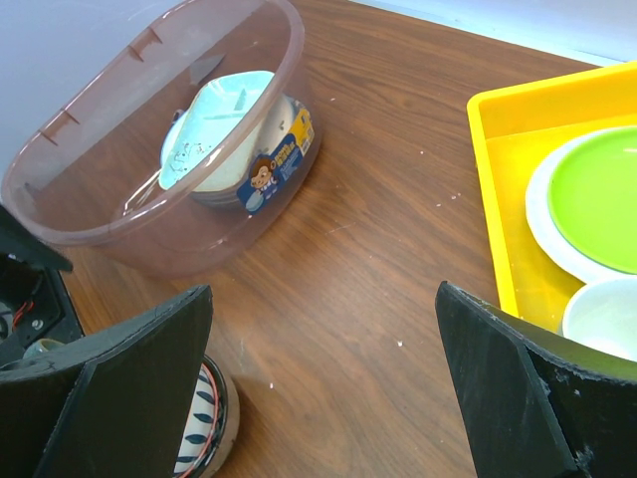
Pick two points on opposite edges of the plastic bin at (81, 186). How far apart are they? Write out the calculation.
True size ≈ 31.5 cm
Edge pixels: (82, 245), (304, 36)
Apparent size = √((304 - 82)² + (245 - 36)²) = 305 px
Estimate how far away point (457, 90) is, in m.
0.530
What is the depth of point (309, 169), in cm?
52.5
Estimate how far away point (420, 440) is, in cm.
33.8
